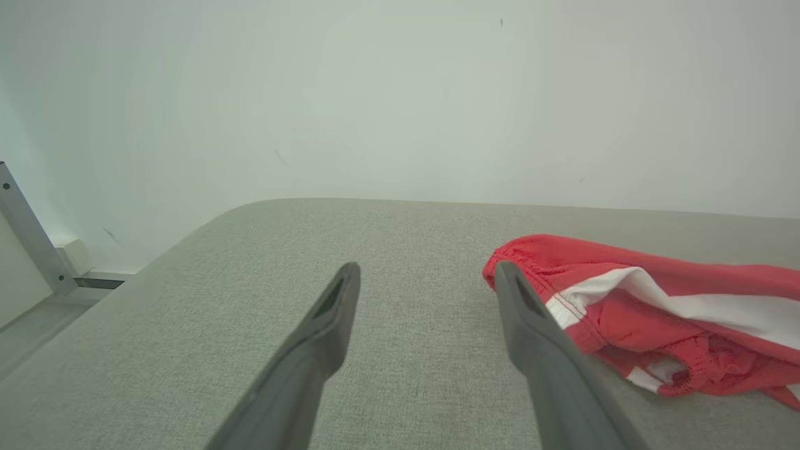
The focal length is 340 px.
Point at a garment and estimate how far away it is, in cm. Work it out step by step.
Pixel: (713, 329)
Edges: (666, 394), (691, 263)
Apparent span = sqrt((691 - 666)**2 + (394 - 263)**2) = 133 px
Real span ~ 8.4 cm
Depth = focal length * real span / apparent span = 340 * 8.4 / 133 = 21.5 cm
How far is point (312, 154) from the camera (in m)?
0.663
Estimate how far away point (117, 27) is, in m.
0.569
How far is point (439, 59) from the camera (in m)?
0.572
